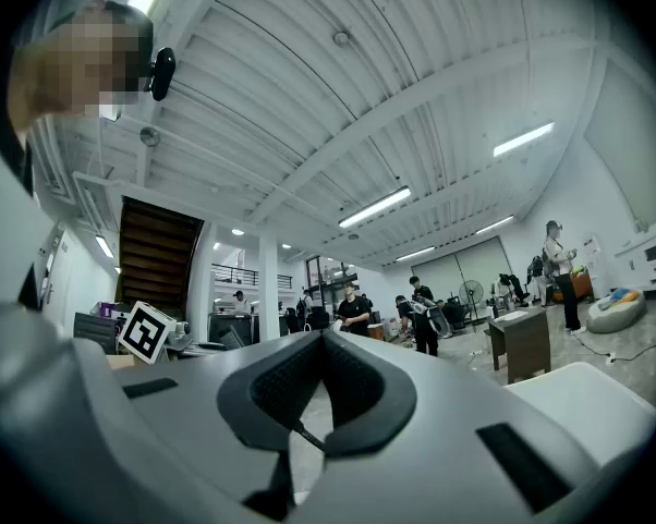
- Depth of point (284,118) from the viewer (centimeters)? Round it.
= 122
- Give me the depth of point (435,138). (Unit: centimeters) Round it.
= 151
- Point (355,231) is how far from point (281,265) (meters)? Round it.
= 2.55
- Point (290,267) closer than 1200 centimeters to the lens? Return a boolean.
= True
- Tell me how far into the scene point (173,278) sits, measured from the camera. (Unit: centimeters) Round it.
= 245
